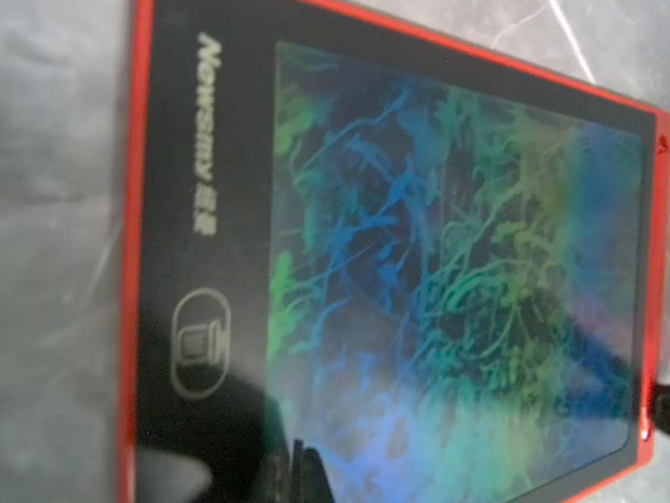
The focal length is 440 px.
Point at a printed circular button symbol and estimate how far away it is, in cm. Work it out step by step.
Pixel: (204, 315)
Edge pixels: (199, 399), (202, 288)
Size in the image = sqrt((202 - 199)^2 + (399 - 288)^2) = 111 px
Actual size ≈ 2.1 cm
Depth = focal length * actual size / size in the image = 440 * 2.1 / 111 = 8.3 cm
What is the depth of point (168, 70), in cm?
8.3
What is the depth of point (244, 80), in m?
0.090
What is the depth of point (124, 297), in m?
0.081
